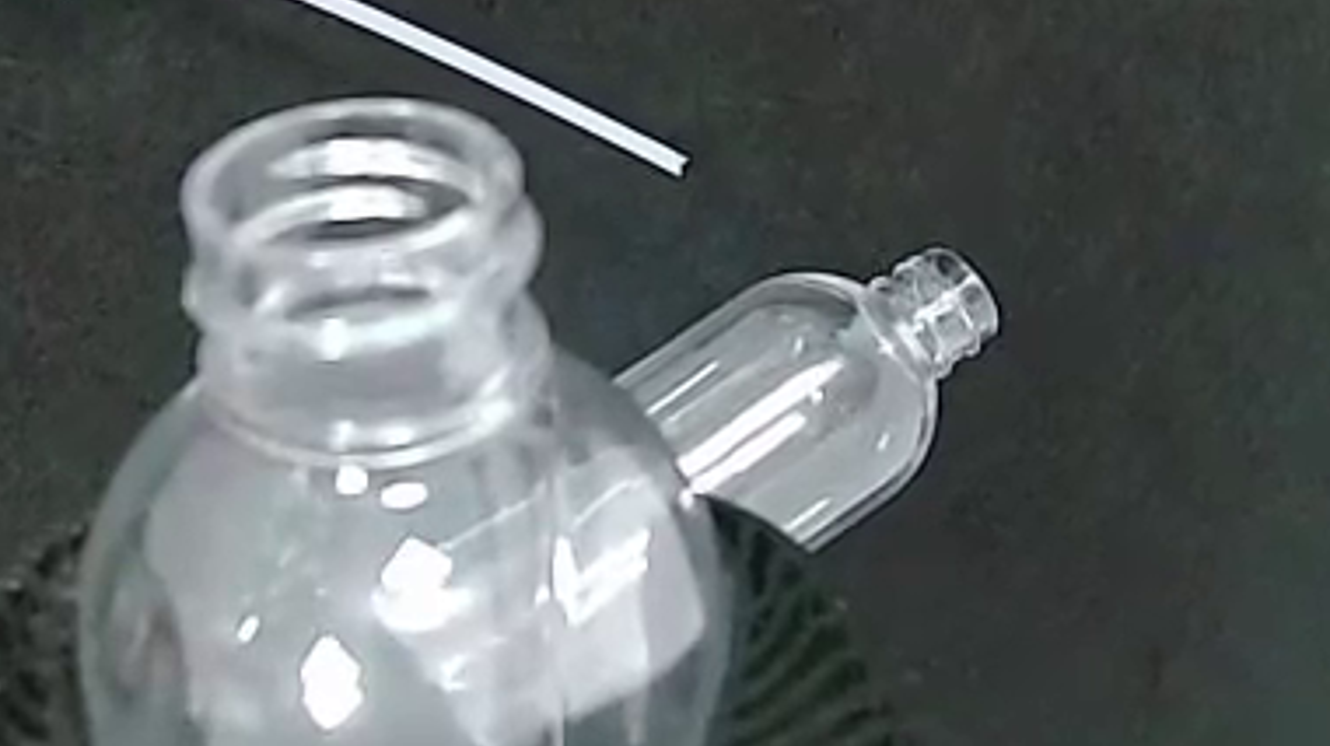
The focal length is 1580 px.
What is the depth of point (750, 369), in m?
0.258
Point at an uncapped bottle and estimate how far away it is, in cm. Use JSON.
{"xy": [803, 397], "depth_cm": 25.7}
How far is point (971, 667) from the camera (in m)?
0.302
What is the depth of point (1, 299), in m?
0.244
